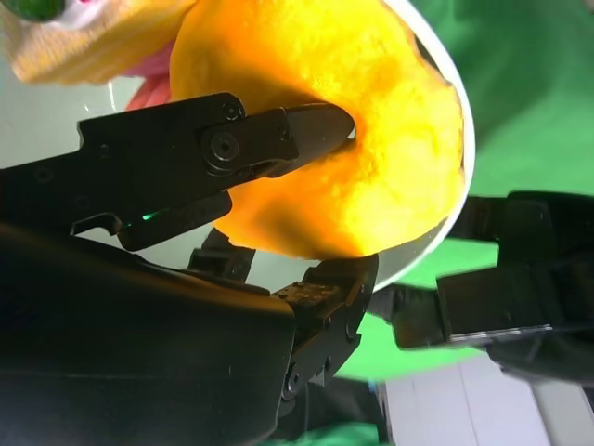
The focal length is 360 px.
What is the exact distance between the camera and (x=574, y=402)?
1.746 meters

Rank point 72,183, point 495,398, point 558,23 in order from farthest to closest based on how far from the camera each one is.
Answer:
point 495,398, point 558,23, point 72,183

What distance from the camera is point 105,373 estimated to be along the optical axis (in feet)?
0.169

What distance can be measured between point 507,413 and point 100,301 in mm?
2393

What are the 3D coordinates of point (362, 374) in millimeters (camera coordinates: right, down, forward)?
(112, 283, 666)

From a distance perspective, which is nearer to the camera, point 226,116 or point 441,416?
point 226,116

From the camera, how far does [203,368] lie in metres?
0.062

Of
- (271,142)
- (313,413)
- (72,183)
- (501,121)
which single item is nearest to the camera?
(72,183)

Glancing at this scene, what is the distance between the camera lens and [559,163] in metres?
0.247

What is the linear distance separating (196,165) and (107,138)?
0.057ft

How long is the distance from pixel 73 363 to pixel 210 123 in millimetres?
52

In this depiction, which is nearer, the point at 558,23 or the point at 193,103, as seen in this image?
the point at 193,103

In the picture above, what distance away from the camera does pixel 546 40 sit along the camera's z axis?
0.176 meters

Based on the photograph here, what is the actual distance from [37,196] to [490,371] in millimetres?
2438

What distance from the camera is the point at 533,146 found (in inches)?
9.22

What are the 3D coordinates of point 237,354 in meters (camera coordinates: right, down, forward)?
(-0.012, 0.025, 0.067)

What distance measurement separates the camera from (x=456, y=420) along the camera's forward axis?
6.876 ft

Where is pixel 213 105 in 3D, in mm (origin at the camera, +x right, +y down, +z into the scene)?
(-19, -26, 79)

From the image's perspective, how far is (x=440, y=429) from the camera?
2.153 m

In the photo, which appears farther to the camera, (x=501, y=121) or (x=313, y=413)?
(x=313, y=413)

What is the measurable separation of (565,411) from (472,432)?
48.7 cm

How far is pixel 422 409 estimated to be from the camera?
2.297 meters

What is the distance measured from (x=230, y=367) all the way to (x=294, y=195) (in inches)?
2.63
